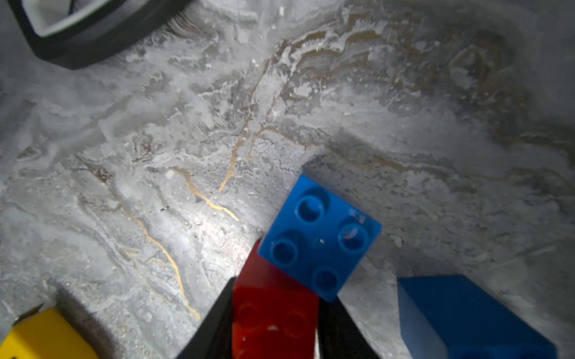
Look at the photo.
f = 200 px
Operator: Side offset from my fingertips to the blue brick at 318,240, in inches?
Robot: The side offset from the fingertips to the blue brick at 318,240 works out to 0.5 inches right.
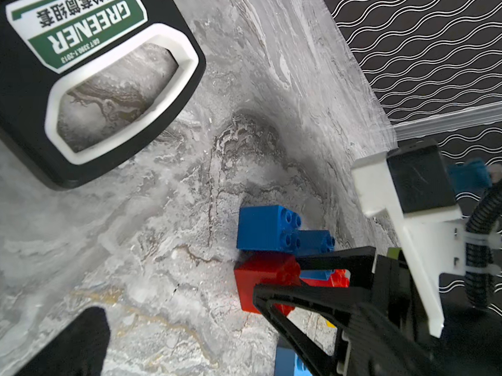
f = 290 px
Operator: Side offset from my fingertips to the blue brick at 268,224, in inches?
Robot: The side offset from the fingertips to the blue brick at 268,224 works out to 1.1 inches right.
